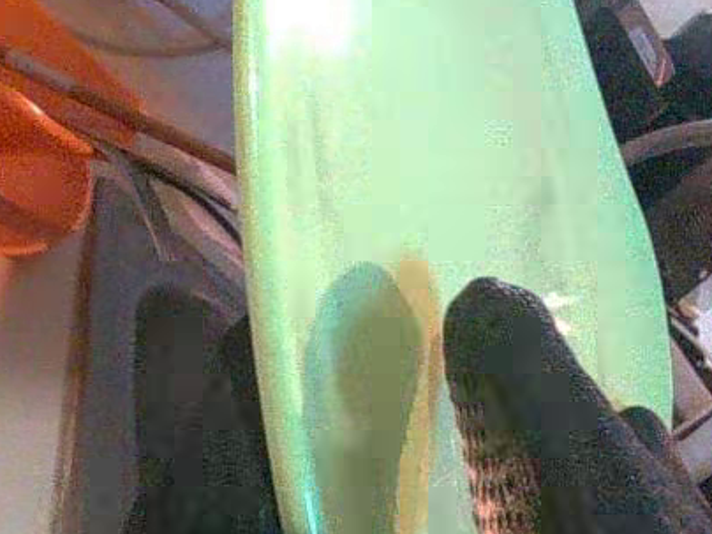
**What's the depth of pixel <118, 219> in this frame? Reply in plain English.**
The camera is 39.2 cm from pixel <118, 219>.

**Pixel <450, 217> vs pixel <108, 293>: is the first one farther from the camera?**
no

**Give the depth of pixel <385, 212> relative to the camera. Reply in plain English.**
Depth: 11.6 cm.

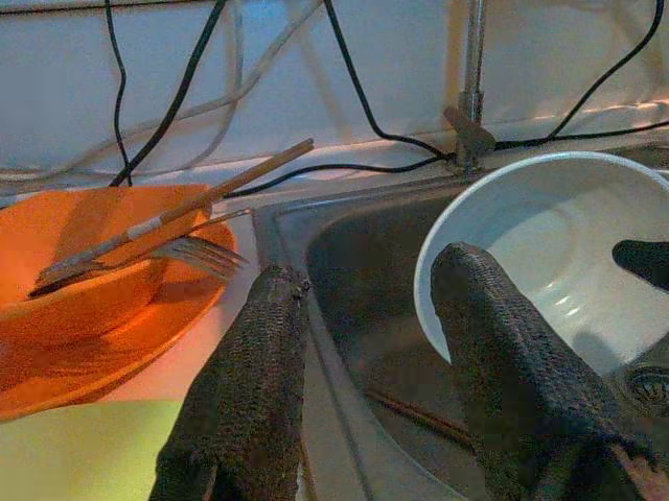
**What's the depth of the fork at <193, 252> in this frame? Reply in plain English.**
The camera is 23.3 cm from the fork at <193, 252>.

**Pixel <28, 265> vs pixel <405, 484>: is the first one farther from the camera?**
yes

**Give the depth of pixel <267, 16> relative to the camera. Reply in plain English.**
Depth: 40.1 cm.

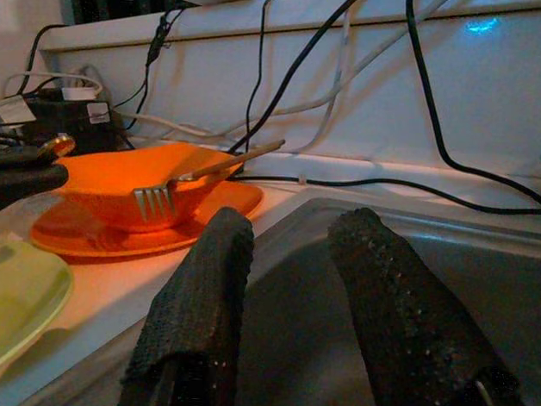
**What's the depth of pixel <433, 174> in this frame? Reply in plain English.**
The camera is 38.7 cm from pixel <433, 174>.

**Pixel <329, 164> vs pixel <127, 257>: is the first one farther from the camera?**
yes

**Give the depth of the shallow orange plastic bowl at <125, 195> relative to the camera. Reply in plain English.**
Depth: 26.9 cm.

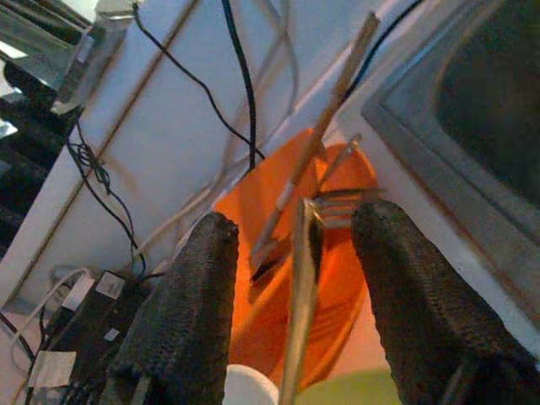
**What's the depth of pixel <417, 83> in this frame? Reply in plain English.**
The camera is 29.8 cm from pixel <417, 83>.

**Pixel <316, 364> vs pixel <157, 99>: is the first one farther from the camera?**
no

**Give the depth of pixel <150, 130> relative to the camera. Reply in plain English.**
Depth: 41.5 cm.

